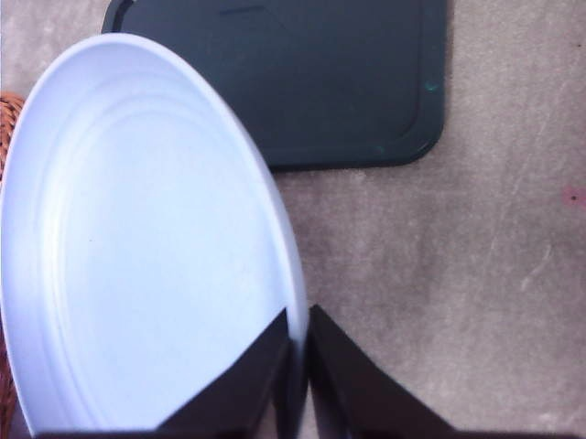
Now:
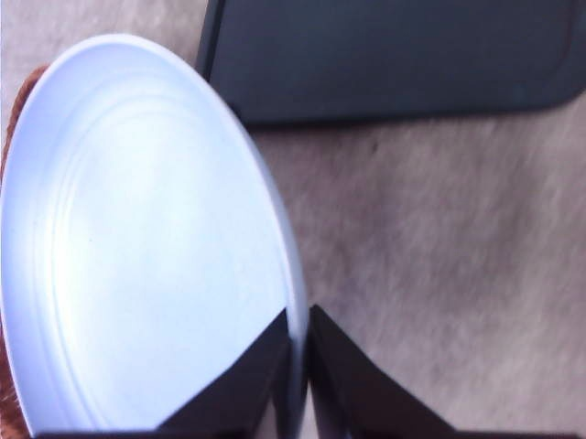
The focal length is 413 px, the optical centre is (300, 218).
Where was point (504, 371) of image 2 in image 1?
hidden
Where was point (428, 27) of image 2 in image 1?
[306, 86]
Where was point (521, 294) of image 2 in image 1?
[395, 323]
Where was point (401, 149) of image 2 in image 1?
[289, 194]
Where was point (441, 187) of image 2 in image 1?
[325, 228]
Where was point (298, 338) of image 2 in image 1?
on the gripper
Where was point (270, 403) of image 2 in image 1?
on the gripper
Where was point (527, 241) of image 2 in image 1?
[398, 275]
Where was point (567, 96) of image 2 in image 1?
[420, 149]
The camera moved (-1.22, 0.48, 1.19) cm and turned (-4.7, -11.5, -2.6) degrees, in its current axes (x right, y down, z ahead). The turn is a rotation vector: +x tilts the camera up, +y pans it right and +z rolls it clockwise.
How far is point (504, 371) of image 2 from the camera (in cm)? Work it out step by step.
Match in image 1: hidden, so can't triangulate
Depth: about 18.3 cm
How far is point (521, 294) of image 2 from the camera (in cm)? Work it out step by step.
Match in image 1: (395, 323)
Lens distortion: small
Corrected for the turn = (395, 323) rotated by (4.7, 11.5, 2.6) degrees = (481, 300)
Parallax in x = 481 - 521 = -40 px
Pixels from centre = 481 - 300 = 181 px
Depth = (focal length * move right - pixels from centre * move ahead) / parallax = (413 * (-1.22) - 181 * 1.19) / (-40) = (-503.86 - 215.39) / (-40) = -719.25 / (-40) = 18.0 cm
